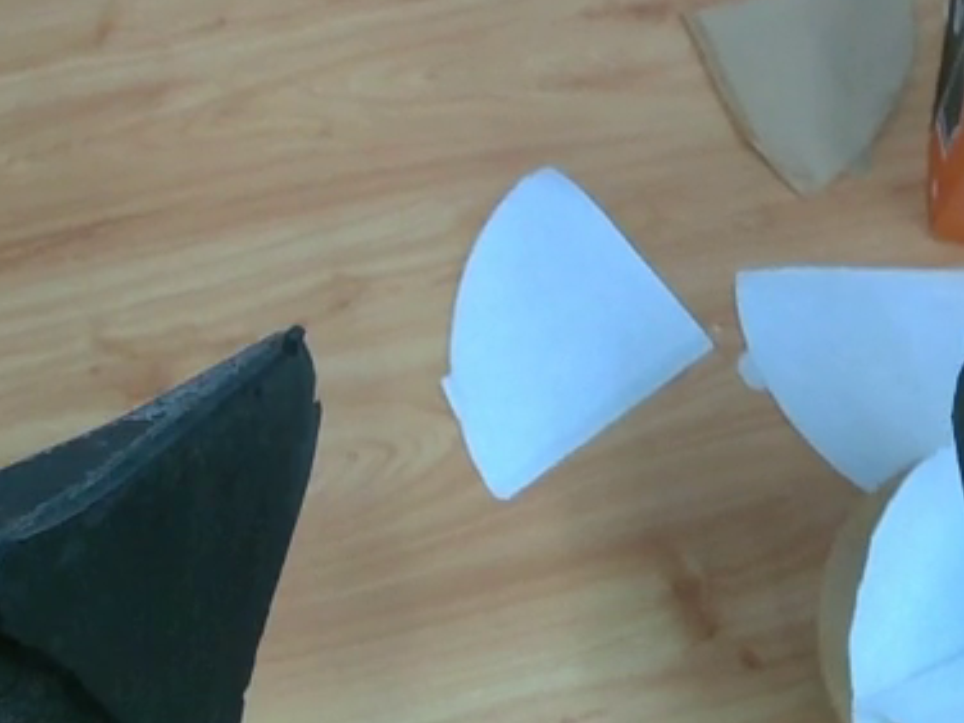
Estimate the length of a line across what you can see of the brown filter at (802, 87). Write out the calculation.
Real size ≈ 9.8 cm
Endpoints: (729, 109), (913, 54)
Size in pixels = sqrt((913 - 729)^2 + (109 - 54)^2) = 192 px
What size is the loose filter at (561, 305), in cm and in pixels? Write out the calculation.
Real size ≈ 10.6 cm
Endpoints: (445, 393), (634, 252)
Size in pixels = sqrt((634 - 445)^2 + (393 - 252)^2) = 236 px
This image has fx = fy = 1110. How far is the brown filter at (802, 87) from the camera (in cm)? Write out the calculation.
Distance from the camera = focal length * real size / size in pixels = 1110 * 9.8 / 192 = 56.7 cm
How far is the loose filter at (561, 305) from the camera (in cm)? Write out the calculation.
Distance from the camera = focal length * real size / size in pixels = 1110 * 10.6 / 236 = 49.9 cm
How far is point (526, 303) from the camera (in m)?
0.501
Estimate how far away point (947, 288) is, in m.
0.506
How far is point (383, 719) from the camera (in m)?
0.435
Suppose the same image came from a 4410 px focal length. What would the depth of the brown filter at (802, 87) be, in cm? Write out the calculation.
Distance from the camera = focal length * real size / size in pixels = 4410 * 9.8 / 192 = 225.1 cm
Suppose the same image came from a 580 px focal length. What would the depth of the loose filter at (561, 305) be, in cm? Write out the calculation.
Distance from the camera = focal length * real size / size in pixels = 580 * 10.6 / 236 = 26.1 cm
